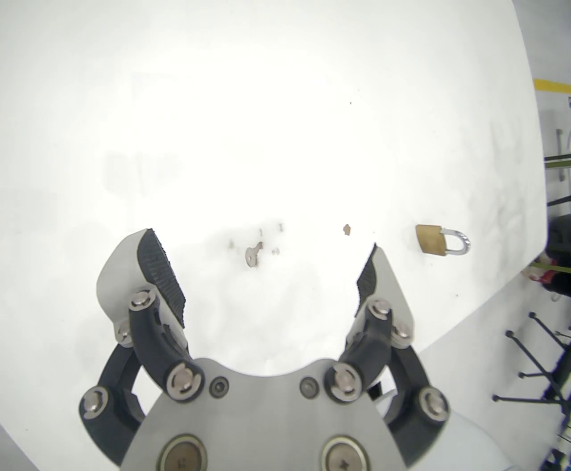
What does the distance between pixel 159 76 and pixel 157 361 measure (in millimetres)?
227

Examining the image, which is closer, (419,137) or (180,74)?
(180,74)

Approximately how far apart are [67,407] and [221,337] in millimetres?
162

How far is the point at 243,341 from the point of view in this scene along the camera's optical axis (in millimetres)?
233

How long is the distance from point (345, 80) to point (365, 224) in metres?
0.174

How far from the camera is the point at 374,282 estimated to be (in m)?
0.102

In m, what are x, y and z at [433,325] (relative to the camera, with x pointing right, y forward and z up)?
(0.271, 0.339, -0.145)

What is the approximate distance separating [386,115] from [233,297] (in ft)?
0.966

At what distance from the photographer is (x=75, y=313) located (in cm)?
18.0

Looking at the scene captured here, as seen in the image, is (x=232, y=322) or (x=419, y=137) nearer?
(x=232, y=322)

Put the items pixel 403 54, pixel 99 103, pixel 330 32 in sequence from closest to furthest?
pixel 99 103 → pixel 330 32 → pixel 403 54

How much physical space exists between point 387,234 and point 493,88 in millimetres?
355

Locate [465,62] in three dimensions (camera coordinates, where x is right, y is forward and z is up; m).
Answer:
(0.314, 0.307, 0.282)

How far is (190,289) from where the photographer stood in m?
0.210

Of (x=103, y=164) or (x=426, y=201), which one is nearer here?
(x=103, y=164)

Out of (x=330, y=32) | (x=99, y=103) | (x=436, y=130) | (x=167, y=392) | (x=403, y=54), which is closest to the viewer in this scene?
(x=167, y=392)

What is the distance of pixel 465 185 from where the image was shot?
0.332 metres

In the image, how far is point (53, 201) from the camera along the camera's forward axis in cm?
16.8

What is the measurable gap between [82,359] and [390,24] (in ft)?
1.699

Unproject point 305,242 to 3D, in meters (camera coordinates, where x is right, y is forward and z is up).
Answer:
(0.041, 0.246, -0.006)

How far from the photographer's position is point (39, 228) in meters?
0.166

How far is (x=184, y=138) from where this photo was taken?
0.195 metres

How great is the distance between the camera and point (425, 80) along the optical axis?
28.3cm
